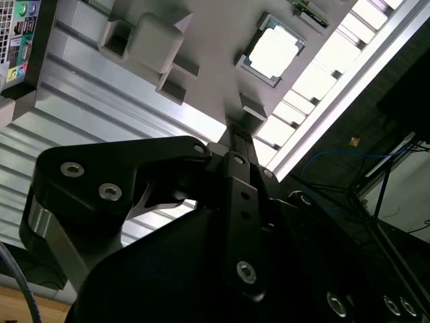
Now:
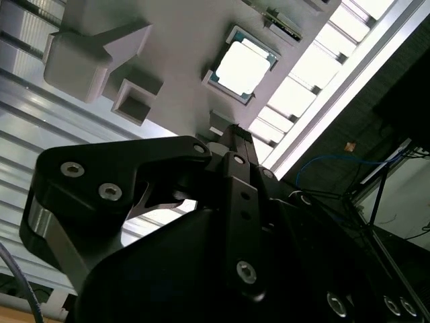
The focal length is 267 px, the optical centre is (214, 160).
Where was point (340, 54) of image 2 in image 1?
[360, 41]
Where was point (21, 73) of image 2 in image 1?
[70, 58]
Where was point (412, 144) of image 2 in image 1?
[416, 138]
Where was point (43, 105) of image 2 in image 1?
[86, 88]
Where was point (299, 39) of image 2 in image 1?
[326, 26]
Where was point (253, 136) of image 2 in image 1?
[277, 118]
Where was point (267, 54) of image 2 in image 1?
[296, 40]
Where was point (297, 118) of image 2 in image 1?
[319, 101]
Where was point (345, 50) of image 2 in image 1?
[364, 37]
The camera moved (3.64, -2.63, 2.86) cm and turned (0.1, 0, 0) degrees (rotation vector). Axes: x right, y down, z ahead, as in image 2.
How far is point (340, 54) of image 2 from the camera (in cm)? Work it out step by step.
Match in image 1: (360, 41)
Lens distortion: small
With the camera's turn undone = (360, 41) rotated by (-0.1, 0, 0) degrees = (360, 42)
Parallax in x = 360 - 340 = 20 px
Pixels from centre = 360 - 214 = 146 px
Depth = (focal length · move right - pixels from centre · move ahead) / parallax = (267 · 3.64 - 146 · 2.86) / 20 = (971.88 - 417.56) / 20 = 554.32 / 20 = 27.7 cm
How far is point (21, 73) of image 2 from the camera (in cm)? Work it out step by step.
Match in image 1: (70, 58)
Lens distortion: small
With the camera's turn undone = (70, 58) rotated by (-0.1, 0, 0) degrees = (70, 59)
Parallax in x = 70 - 21 = 49 px
Pixels from centre = 70 - 214 = -144 px
Depth = (focal length · move right - pixels from centre · move ahead) / parallax = (267 · 3.64 - (-144) · 2.86) / 49 = (971.88 - (-411.84)) / 49 = 1383.72 / 49 = 28.2 cm
